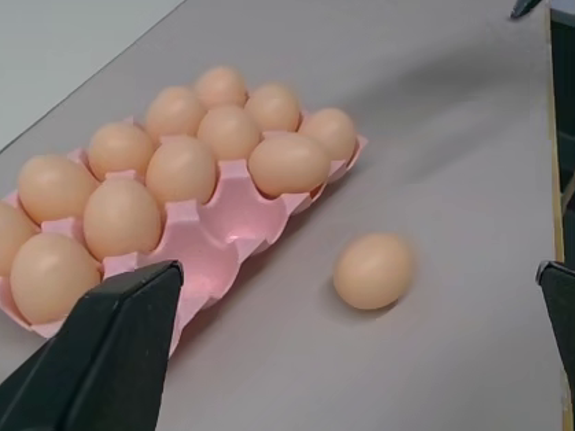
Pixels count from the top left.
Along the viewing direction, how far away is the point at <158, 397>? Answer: about 9 cm
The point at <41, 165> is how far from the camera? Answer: about 29 cm
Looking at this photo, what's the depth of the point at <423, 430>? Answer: about 23 cm
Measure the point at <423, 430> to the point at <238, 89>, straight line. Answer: about 25 cm
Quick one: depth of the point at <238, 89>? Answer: about 38 cm
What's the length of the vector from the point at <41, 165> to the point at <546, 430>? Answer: about 28 cm
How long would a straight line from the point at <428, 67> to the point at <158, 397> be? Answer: about 46 cm
